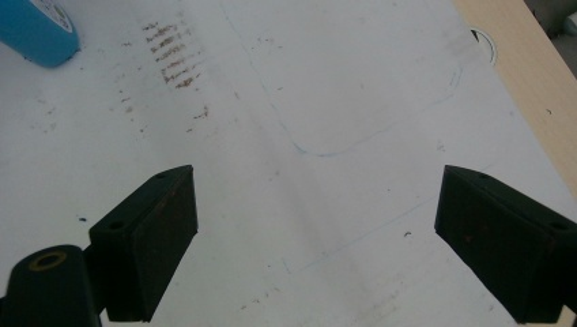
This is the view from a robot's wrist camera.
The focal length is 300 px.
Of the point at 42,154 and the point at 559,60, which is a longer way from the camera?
The point at 559,60.
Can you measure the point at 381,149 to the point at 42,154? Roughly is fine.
~29cm.
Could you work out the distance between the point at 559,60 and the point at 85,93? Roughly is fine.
~47cm.
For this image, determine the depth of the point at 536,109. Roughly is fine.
~30cm.
